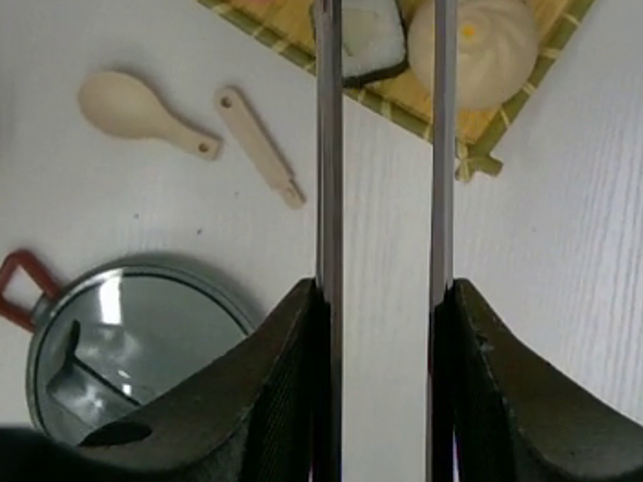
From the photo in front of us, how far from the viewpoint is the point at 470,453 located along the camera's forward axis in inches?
3.74

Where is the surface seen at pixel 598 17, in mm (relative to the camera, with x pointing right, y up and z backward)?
(134, 108, -326)

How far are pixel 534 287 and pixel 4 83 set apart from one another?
0.996 feet

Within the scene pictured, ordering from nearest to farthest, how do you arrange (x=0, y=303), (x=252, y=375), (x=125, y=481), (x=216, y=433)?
(x=125, y=481)
(x=216, y=433)
(x=252, y=375)
(x=0, y=303)

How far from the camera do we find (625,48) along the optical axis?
1.070 ft

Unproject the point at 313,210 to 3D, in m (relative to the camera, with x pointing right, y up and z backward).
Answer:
(-0.003, 0.016, -0.376)

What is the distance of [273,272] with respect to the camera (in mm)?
387

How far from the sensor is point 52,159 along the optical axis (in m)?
0.40

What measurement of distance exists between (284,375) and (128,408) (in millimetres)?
331

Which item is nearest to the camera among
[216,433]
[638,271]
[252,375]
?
[216,433]

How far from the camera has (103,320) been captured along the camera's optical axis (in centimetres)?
39.9

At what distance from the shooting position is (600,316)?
1.157 ft

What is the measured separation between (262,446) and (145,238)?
0.34 m

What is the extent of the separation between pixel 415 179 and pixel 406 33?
73 millimetres

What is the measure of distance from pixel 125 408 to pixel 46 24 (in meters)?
0.21

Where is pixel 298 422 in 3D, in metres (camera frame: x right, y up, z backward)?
(-0.003, -0.023, -0.093)

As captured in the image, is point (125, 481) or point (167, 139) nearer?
point (125, 481)

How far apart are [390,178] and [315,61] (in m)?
0.07

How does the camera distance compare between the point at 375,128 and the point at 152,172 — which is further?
the point at 152,172

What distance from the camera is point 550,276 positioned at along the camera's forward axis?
0.35m

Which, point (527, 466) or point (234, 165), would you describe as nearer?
point (527, 466)

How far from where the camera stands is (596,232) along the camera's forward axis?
0.34 m

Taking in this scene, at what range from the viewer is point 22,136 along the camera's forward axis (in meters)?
0.41
